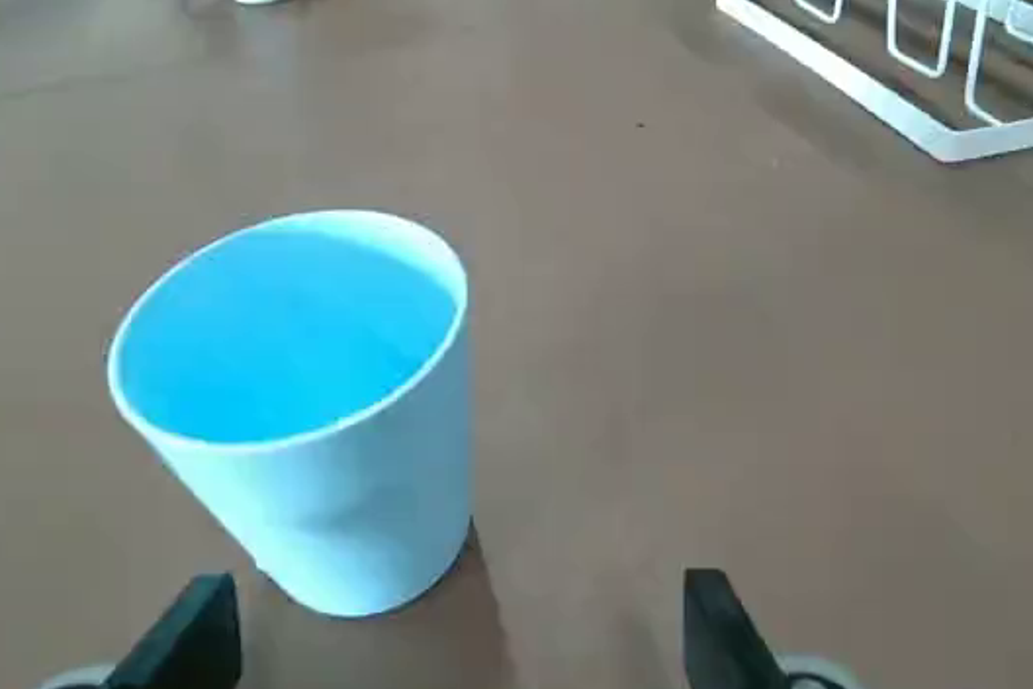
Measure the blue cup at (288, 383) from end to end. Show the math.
Physical size ≈ 9.5 cm
Edge pixels: (285, 218), (292, 596)
Size in the image = √((292 − 285)² + (596 − 218)²) = 378 px
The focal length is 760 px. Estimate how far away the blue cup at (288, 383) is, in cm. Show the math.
Distance from the camera = focal length × physical size ÷ size in the image = 760 × 9.5 ÷ 378 = 19.1 cm
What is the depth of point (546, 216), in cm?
33.0
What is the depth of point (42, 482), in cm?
24.3
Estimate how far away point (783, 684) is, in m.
0.10
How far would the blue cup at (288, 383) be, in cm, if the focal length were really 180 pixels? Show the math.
Distance from the camera = focal length × physical size ÷ size in the image = 180 × 9.5 ÷ 378 = 4.5 cm
